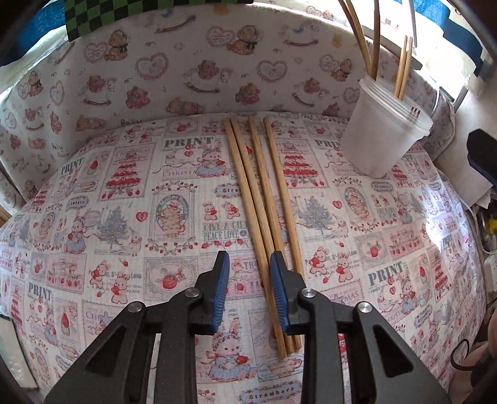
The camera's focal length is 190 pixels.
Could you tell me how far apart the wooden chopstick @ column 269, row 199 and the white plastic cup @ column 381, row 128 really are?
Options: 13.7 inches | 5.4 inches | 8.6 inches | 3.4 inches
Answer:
5.4 inches
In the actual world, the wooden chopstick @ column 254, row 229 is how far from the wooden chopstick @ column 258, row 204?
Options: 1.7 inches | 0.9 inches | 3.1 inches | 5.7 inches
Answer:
0.9 inches
